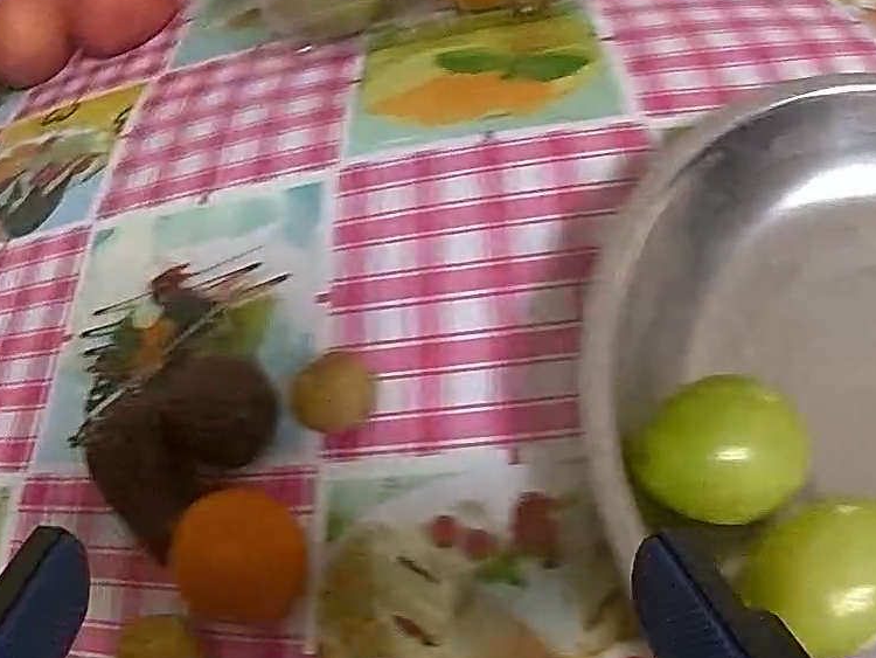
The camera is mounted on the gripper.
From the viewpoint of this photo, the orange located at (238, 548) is 186 mm away.
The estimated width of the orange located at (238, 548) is 39 mm.
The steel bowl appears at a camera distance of 205 mm.
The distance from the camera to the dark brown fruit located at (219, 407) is 217 mm.
